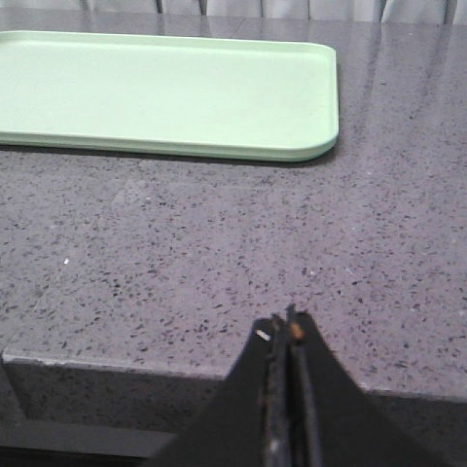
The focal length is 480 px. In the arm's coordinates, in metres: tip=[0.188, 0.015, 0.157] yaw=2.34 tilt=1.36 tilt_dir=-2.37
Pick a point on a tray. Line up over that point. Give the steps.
Tray: at (188, 96)
Spot straight below the gripper: below the image
Error right in the image ≈ -0.079 m
Error up in the image ≈ 0.313 m
Image right, in the arm's axes = (cos(yaw), sin(yaw)) = (cos(2.34), sin(2.34)) = (-0.696, 0.718)
Image up, in the arm's axes = (-sin(yaw), cos(yaw)) = (-0.718, -0.696)
Move = error right · image right + error up · image up = -0.079 · (-0.696, 0.718) + 0.313 · (-0.718, -0.696) = (-0.170, -0.275) m
Target = tip + move = (0.188, 0.015) + (-0.170, -0.275) = (0.018, -0.260) m
Distance to move = √((-0.170)² + (-0.275)²) = 0.323 m
Lined up before the move (within 0.02 m)? 0.323 ≥ 0.02, so no
